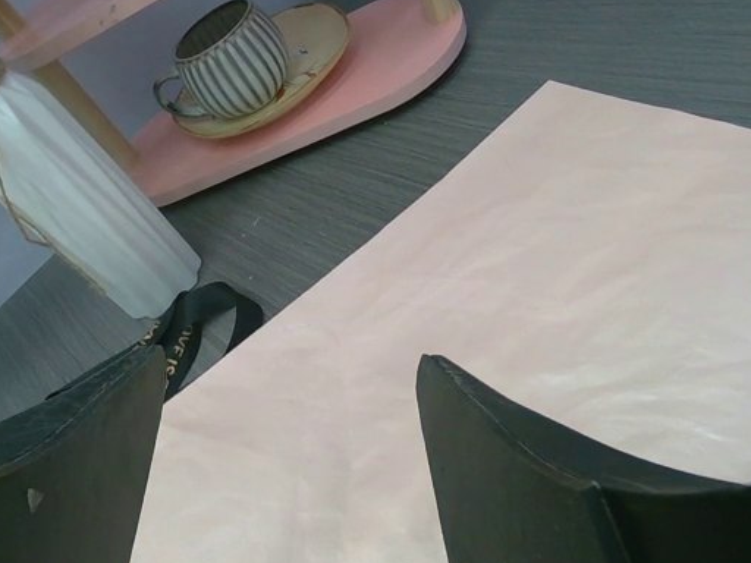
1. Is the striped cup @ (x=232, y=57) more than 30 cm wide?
No.
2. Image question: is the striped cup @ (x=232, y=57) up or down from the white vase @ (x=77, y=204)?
Up.
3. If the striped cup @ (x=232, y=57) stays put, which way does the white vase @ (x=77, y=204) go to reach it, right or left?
Right.
